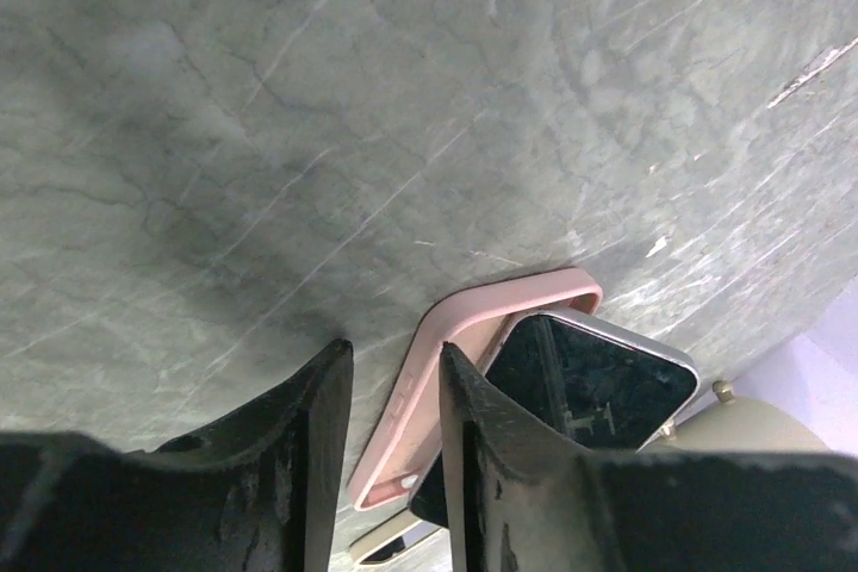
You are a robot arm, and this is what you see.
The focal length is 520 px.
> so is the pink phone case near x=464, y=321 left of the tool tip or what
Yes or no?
No
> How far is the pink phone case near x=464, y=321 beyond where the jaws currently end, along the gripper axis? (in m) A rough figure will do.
For the fingertips to be even with the pink phone case near x=464, y=321, the arm must advance 0.01 meters.
